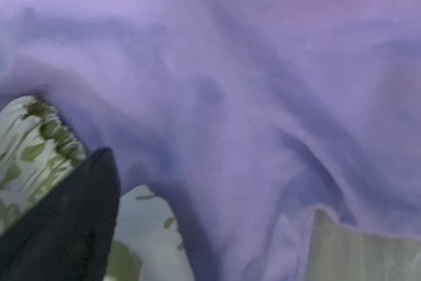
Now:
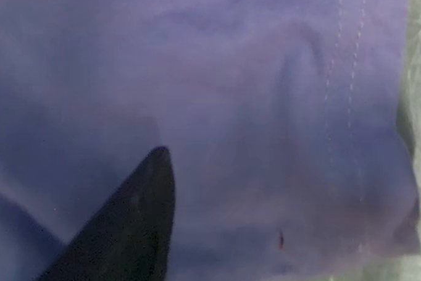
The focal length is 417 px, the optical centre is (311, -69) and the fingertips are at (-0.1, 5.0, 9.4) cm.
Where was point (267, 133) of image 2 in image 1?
out of view
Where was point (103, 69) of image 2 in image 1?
[349, 72]
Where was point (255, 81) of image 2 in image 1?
out of view
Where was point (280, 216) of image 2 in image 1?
out of view
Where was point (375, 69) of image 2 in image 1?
out of view
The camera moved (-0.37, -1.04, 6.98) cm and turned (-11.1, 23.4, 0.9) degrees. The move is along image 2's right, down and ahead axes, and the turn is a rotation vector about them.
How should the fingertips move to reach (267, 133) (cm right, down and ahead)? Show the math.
In image 1: out of view, so can't triangulate
Depth by eye ≈ 10.4 cm
Right of the camera ≈ -1.1 cm
Down from the camera ≈ 4.7 cm
Offset = (right, down, depth) - fingertips = (-1.1, 4.7, 10.4) - (-0.1, 5.0, 9.4) = (-1.0, -0.3, 1.0) cm
Between the fingers? maybe
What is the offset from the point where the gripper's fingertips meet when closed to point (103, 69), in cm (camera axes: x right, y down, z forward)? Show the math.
In image 1: (349, 72)
Lens distortion: small
Without the rotation = (349, 72) rotated by (11.1, -23.4, -0.9) degrees = (177, -9)
Disparity in y = -9 - 69 = -78 px
Pixels from centre = -9 - (-69) = 60 px
Depth = (focal length × move down - pixels from centre × move ahead) / disparity = (417 × (-1.04) - 60 × 6.98) / (-78) = (-433.68 - 418.8) / (-78) = -852.48 / (-78) = 10.9 cm
Right of the camera ≈ -5.4 cm
Down from the camera ≈ 3.4 cm
Offset = (right, down, depth) - fingertips = (-5.4, 3.4, 10.9) - (-0.1, 5.0, 9.4) = (-5.3, -1.6, 1.5) cm
Between the fingers? no
